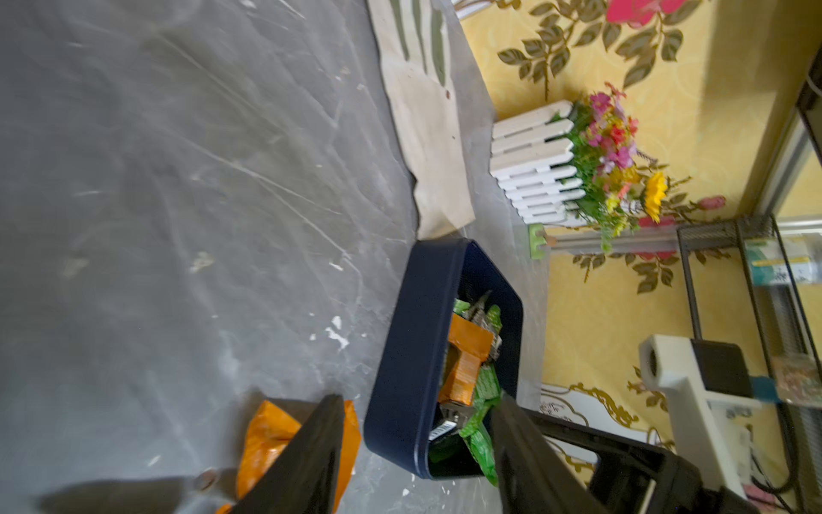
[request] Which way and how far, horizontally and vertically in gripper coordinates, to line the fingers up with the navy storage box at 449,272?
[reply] right by 32 mm, down by 40 mm
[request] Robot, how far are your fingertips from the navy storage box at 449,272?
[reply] around 158 mm
